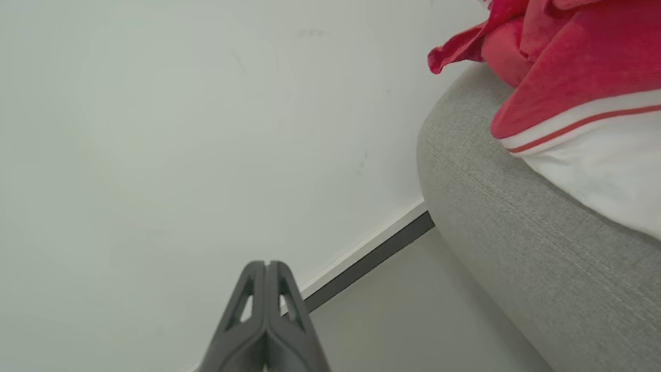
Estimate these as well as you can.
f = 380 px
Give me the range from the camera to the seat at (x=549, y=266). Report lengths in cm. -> It's roughly 24.8 cm from the lens.
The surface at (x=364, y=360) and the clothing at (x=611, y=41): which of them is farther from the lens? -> The surface at (x=364, y=360) is further.
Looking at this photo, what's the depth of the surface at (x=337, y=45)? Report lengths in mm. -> I'd estimate 609 mm.
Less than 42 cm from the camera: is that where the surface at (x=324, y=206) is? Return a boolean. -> false
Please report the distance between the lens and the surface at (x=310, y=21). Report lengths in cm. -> I'd estimate 58.6 cm.
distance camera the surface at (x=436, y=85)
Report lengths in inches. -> The surface at (x=436, y=85) sits about 26.3 in away.
